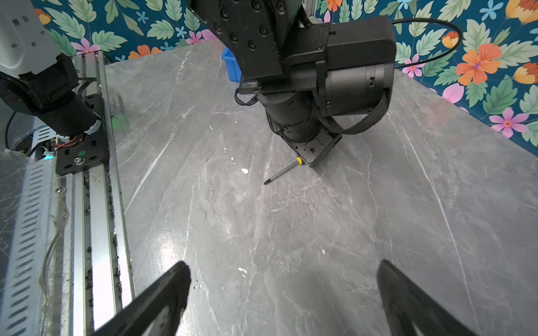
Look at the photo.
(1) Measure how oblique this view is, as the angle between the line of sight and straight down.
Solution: 34 degrees.
